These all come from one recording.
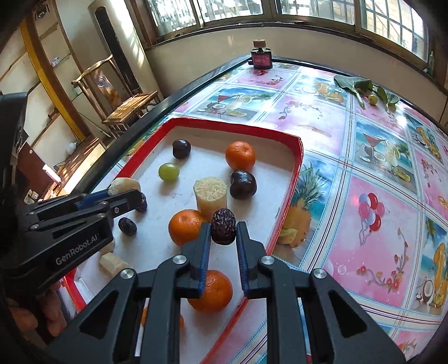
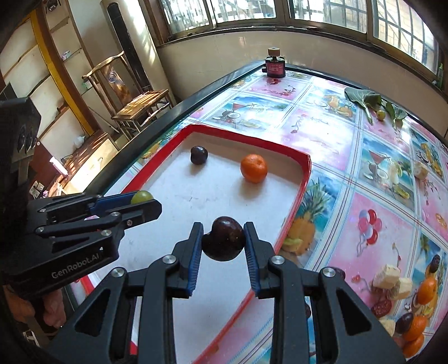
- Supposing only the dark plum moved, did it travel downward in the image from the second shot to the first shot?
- No
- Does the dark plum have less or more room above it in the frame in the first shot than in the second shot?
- Less
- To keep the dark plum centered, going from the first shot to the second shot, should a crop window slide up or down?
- Down
